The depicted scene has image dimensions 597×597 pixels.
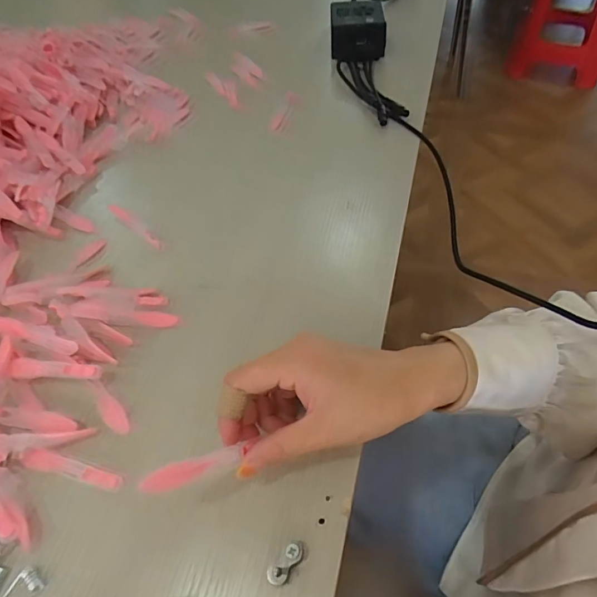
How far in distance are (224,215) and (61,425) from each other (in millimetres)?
377

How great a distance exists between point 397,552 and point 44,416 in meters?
0.336

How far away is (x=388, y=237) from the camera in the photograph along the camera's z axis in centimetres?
63.7

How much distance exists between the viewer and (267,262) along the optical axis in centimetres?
67.6

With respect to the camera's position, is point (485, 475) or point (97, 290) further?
point (485, 475)

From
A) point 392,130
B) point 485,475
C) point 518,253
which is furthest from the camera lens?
point 518,253

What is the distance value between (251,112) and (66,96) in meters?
0.222

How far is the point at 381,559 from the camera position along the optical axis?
1.386ft

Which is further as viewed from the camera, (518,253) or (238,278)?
(518,253)

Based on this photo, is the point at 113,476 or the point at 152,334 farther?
the point at 152,334

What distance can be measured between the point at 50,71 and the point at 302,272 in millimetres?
420

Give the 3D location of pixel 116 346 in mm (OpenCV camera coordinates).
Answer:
(-146, 38, 360)

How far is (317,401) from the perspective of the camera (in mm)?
256

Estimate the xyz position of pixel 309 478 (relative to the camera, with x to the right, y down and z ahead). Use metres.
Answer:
(0.008, 0.116, 0.286)

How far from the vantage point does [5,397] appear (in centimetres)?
33.1

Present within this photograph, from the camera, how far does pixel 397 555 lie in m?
0.423

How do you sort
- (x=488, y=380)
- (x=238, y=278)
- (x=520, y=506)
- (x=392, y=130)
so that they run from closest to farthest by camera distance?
(x=488, y=380) → (x=520, y=506) → (x=392, y=130) → (x=238, y=278)

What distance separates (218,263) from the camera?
66.0 centimetres

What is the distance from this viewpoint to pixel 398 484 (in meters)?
0.451

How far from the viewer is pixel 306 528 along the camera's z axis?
0.271 m

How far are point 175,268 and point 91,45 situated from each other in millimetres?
365

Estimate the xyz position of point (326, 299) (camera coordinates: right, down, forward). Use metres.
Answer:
(0.047, 0.002, 0.713)

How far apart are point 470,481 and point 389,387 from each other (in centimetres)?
25.2
